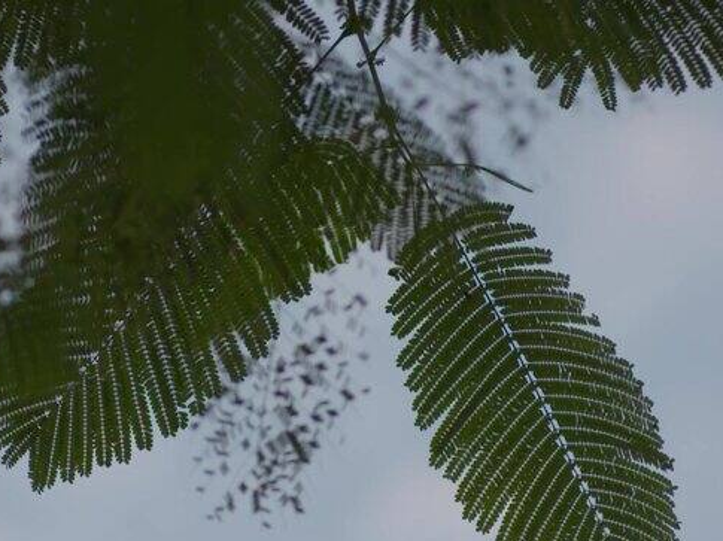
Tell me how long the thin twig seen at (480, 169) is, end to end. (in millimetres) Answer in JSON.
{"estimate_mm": 75}
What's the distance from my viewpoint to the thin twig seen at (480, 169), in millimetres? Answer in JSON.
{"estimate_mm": 1315}
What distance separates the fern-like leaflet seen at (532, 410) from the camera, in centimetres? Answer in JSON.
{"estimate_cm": 129.0}
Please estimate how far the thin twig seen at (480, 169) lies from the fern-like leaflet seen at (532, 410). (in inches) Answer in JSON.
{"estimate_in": 6.2}
